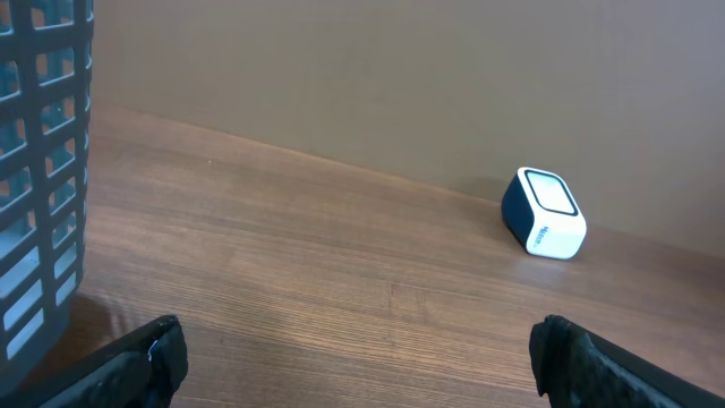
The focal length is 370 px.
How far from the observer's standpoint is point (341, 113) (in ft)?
1.926

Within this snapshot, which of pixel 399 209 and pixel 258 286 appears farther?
pixel 399 209

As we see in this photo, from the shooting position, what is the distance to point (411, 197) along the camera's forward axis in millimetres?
574

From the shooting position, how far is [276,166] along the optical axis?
548 mm

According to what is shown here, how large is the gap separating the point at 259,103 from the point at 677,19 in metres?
0.611

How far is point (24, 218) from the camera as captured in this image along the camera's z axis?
0.173 metres

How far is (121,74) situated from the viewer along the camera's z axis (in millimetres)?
560

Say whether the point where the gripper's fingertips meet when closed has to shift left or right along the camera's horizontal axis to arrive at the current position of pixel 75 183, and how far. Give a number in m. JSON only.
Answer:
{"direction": "left", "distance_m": 0.162}

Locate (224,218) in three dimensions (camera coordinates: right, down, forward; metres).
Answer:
(-0.155, 0.015, 0.409)

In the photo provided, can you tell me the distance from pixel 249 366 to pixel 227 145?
1.241 feet

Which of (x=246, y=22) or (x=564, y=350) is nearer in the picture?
(x=564, y=350)

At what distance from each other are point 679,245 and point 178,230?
2.819 feet

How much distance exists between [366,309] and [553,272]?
295 mm

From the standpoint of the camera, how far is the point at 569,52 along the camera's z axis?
52.9 cm

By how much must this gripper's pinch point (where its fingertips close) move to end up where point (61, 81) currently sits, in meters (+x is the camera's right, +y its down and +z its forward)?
(-0.137, -0.090, 0.070)

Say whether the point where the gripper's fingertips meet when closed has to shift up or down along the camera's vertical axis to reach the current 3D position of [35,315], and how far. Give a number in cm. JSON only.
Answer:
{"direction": "down", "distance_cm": 2.8}

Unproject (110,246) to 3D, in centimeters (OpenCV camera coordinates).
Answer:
(-23.0, 3.8, 33.1)

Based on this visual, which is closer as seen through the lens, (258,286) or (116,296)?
(116,296)

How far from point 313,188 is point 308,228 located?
0.096 meters

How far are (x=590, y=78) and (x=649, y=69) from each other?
83mm

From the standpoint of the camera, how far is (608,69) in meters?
0.539

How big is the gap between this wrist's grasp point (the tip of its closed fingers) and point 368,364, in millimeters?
225

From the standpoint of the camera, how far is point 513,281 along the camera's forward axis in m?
0.453

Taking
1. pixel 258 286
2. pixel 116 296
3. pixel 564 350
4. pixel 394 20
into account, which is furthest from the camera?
pixel 394 20

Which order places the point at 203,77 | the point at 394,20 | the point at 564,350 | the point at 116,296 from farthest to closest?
1. the point at 203,77
2. the point at 394,20
3. the point at 116,296
4. the point at 564,350

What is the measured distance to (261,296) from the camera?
1.078ft

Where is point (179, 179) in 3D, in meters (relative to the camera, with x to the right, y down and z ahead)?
(-0.226, -0.030, 0.448)
